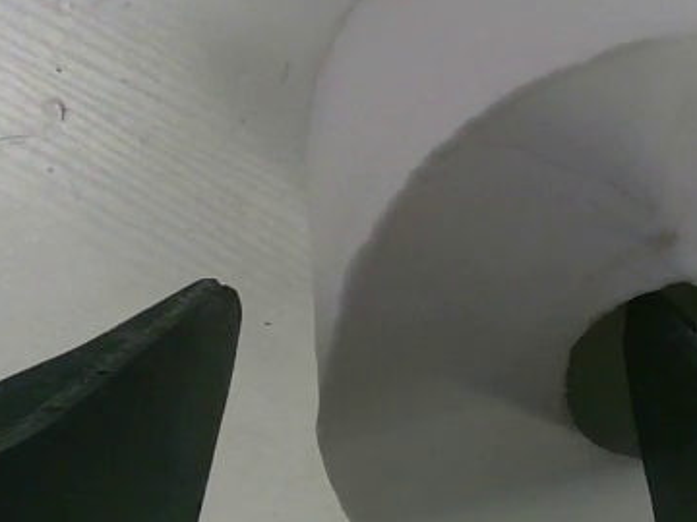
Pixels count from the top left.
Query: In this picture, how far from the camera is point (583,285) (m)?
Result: Approximately 0.116 metres
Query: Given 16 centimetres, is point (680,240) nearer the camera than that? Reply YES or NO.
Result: YES
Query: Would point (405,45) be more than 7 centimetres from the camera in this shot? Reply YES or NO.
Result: YES
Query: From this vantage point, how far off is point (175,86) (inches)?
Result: Approximately 8.0 inches
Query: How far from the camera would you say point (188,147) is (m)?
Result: Approximately 0.210 metres
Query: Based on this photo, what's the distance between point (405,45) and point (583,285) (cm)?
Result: Approximately 5.5 centimetres
